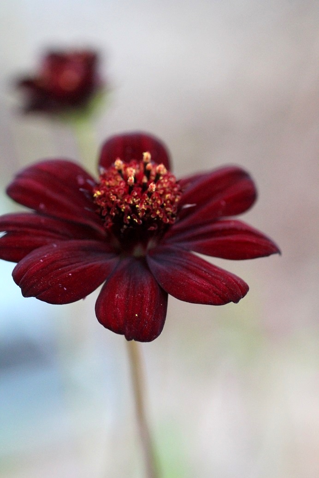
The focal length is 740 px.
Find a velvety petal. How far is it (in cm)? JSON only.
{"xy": [225, 240], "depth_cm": 11.0}
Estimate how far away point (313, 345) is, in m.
0.170
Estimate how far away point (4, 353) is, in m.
0.175
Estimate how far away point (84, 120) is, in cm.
16.3
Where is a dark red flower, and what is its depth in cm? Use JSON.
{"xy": [62, 81], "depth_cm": 16.4}
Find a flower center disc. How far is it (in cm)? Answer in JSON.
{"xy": [137, 197], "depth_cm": 11.1}
